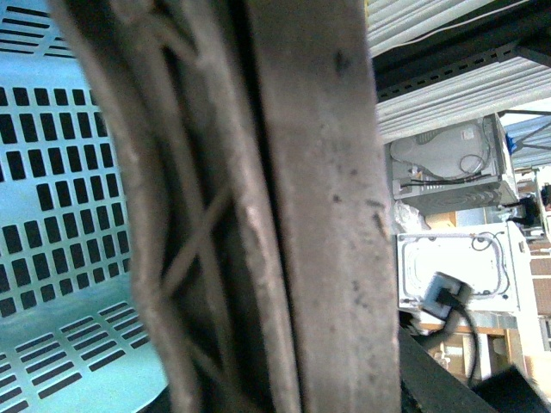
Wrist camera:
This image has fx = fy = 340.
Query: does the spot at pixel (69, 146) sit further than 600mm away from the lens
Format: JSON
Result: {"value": false}
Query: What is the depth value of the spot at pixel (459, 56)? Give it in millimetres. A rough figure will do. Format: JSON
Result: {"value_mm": 635}
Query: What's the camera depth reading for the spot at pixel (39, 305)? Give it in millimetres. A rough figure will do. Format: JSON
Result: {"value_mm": 288}
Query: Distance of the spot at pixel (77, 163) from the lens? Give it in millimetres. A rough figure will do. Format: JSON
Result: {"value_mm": 299}
